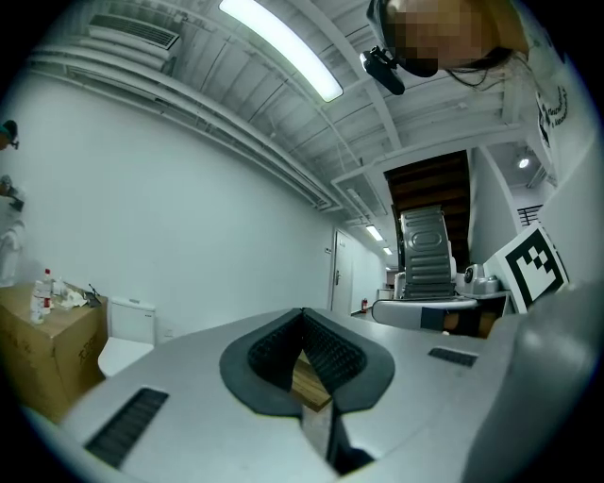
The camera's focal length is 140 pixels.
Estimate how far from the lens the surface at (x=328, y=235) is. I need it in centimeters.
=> The surface at (x=328, y=235) sits about 304.7 centimeters away.
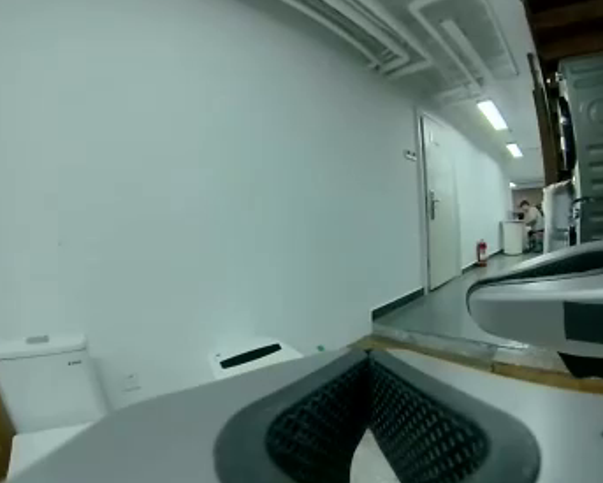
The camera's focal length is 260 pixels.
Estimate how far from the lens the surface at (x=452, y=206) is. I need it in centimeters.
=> The surface at (x=452, y=206) sits about 310.9 centimeters away.
